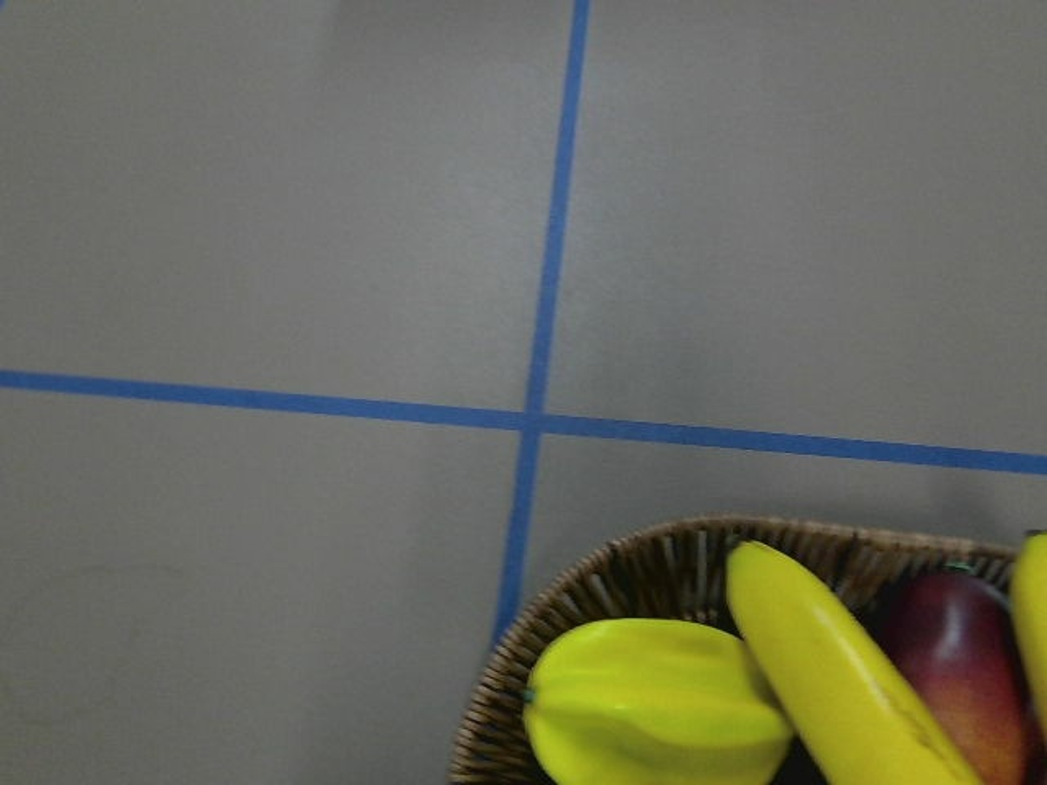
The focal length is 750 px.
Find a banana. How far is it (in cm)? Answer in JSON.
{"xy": [867, 728], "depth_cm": 23.7}
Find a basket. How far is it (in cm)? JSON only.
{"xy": [663, 571], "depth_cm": 31.9}
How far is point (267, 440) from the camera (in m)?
0.380
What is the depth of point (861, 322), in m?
0.407
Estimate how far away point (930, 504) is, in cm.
37.0
